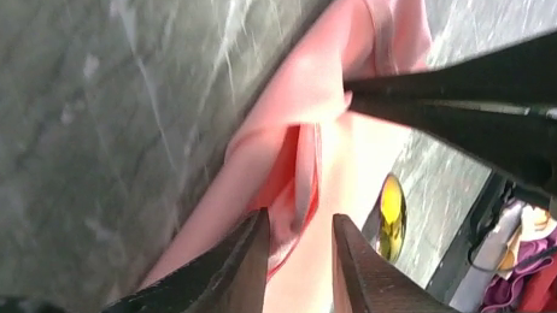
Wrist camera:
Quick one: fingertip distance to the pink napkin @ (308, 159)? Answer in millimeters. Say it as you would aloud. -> Twenty millimetres
